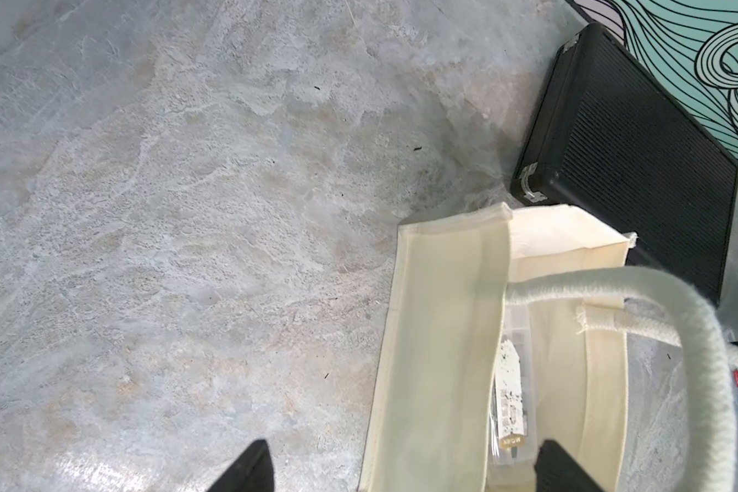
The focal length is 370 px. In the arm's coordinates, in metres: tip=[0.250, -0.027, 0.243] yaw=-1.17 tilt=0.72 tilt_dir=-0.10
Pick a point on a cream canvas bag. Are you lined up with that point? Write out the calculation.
Cream canvas bag: pixel (430, 351)
Going straight down, the gripper lands at: (293, 346)
Offset right in the picture ≈ 0.090 m
Offset up in the picture ≈ 0.001 m
Picture right, in the arm's axes = (cos(yaw), sin(yaw)) = (cos(-1.17), sin(-1.17)) = (0.390, -0.921)
Picture up, in the arm's axes = (-sin(yaw), cos(yaw)) = (0.921, 0.390)
Move = offset right × picture right + offset up × picture up = 0.090 × (0.390, -0.921) + 0.001 × (0.921, 0.390) = (0.036, -0.083) m
Target = tip + move = (0.250, -0.027) + (0.036, -0.083) = (0.286, -0.110) m
Distance to move = √(0.036² + (-0.083)²) = 0.090 m
Lined up (within 0.02 m)? 0.090 ≥ 0.02, so no
